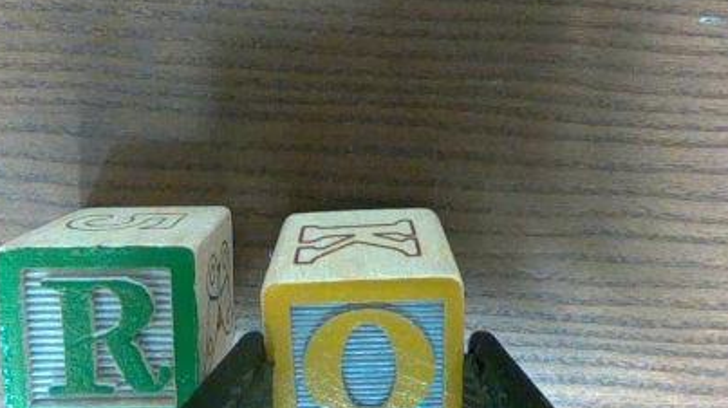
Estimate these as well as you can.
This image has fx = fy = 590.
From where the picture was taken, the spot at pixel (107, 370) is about 90 mm away.
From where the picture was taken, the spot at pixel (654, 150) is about 119 mm away.
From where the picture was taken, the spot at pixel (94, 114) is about 112 mm away.
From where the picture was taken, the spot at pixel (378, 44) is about 112 mm away.
